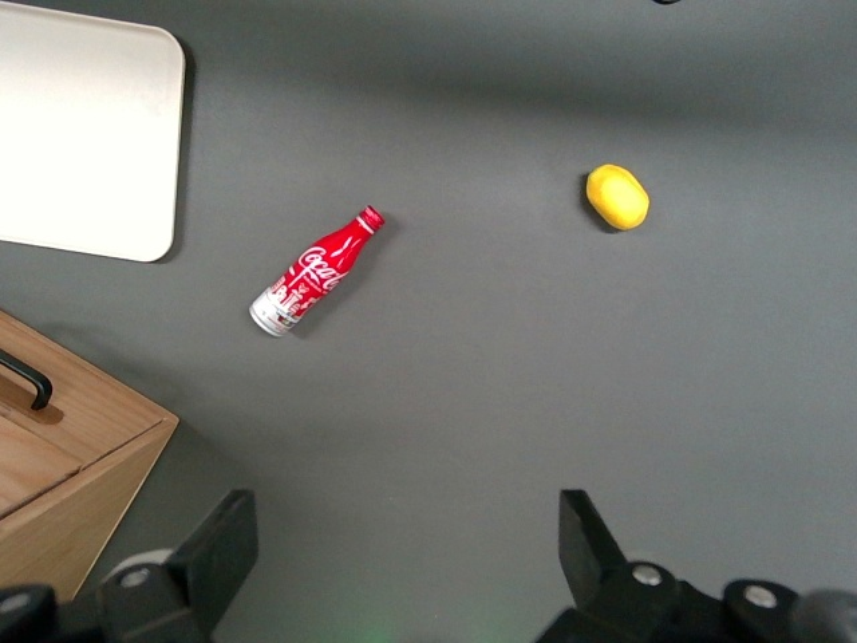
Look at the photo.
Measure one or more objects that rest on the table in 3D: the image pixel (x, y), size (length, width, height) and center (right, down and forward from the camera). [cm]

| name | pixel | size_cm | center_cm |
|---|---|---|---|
| yellow lemon | [613, 192] | [8.0, 5.5, 4.0] | [21.9, -14.5, 59.8] |
| red Coca-Cola bottle | [281, 306] | [18.9, 5.1, 5.4] | [-12.6, -5.9, 60.9] |

